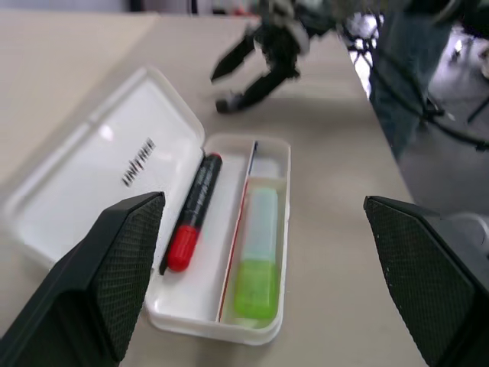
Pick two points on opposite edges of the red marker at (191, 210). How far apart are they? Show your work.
Actual size ≈ 1.7 cm
Opposite edges: (183, 208), (204, 215)
Size in the image = √((204 - 183)² + (215 - 208)²) = 22 px
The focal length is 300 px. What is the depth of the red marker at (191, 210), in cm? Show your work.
Distance from the camera = focal length · actual size / size in the image = 300 · 1.7 / 22 = 23.2 cm
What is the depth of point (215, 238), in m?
0.24
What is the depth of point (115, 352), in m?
0.07
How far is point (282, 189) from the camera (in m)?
0.28
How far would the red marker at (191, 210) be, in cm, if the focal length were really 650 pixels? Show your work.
Distance from the camera = focal length · actual size / size in the image = 650 · 1.7 / 22 = 50.2 cm
